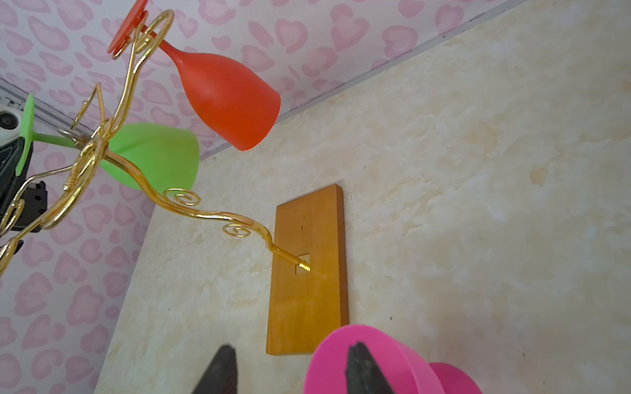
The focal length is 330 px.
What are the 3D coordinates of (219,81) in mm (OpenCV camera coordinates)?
(-104, -116, 335)

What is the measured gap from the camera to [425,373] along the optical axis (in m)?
0.215

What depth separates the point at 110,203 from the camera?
0.871 metres

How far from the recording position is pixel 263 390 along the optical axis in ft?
1.479

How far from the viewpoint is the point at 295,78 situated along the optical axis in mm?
633

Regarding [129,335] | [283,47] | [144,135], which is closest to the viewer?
[144,135]

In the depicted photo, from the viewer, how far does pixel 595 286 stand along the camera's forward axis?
0.989 ft

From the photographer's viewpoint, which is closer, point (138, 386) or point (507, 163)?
point (507, 163)

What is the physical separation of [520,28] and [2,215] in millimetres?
648

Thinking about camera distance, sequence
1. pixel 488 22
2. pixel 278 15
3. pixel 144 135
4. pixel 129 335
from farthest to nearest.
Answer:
pixel 129 335, pixel 278 15, pixel 488 22, pixel 144 135

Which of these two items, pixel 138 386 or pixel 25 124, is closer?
pixel 25 124

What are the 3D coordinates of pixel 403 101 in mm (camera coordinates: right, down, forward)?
(131, -138, 505)

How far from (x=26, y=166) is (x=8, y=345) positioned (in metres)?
0.597

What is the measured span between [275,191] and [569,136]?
1.376ft

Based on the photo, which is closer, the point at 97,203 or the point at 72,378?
the point at 72,378

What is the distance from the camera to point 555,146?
0.360 meters

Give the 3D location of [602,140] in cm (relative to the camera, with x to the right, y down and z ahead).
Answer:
(27.4, -5.3, 33.8)

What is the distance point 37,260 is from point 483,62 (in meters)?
0.968

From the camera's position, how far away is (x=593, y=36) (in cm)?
38.1

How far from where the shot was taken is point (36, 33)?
1.893 feet

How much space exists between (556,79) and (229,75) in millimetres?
367

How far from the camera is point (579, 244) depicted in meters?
0.318
